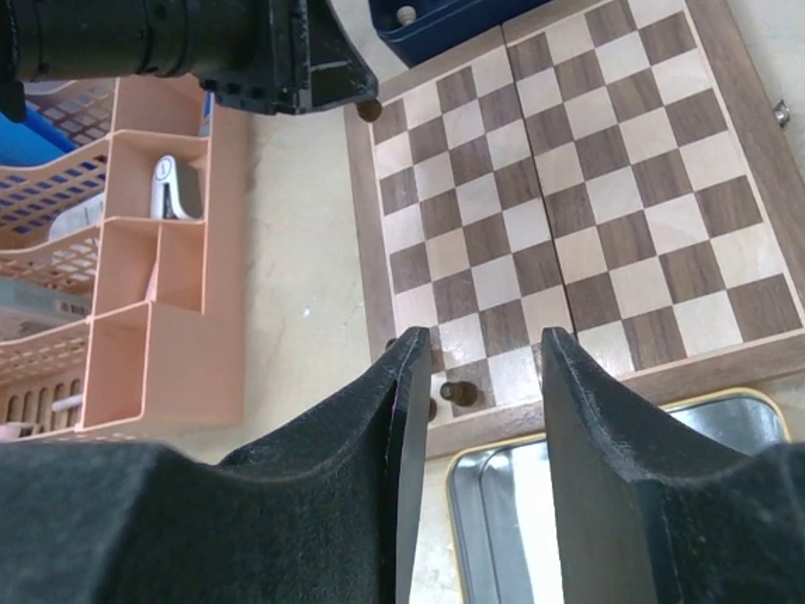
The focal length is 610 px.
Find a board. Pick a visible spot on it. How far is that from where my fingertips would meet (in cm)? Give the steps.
Where the fingertips would meet: at (485, 339), depth ≈ 15.0 cm
Board: at (582, 193), depth ≈ 38.3 cm
Forward = object depth − fingertip depth = 38.3 − 15.0 = 23.3 cm
Right of the fingertips ≈ 5.8 cm
Down from the fingertips ≈ -6.8 cm
Distance = √(forward² + right² + down²) = √(23.3² + 5.8² + (-6.8)²) = 25.0 cm
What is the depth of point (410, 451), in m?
0.103
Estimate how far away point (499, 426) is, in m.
0.366
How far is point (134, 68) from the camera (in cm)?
26.2
